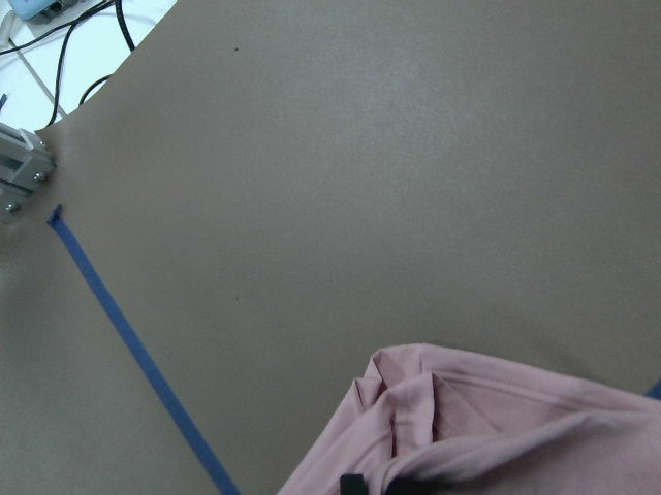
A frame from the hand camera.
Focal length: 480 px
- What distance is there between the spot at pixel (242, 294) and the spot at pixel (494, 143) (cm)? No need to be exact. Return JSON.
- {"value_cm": 17}
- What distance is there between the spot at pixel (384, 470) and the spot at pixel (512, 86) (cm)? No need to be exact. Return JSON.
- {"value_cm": 21}
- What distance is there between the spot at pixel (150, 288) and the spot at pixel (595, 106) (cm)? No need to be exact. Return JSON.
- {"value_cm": 29}
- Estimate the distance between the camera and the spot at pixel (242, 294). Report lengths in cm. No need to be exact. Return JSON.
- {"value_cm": 30}
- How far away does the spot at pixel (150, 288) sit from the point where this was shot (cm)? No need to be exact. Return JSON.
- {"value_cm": 32}
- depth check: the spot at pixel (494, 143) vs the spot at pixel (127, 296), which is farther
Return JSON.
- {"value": "spot at pixel (127, 296)"}
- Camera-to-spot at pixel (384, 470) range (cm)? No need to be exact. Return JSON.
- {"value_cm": 21}
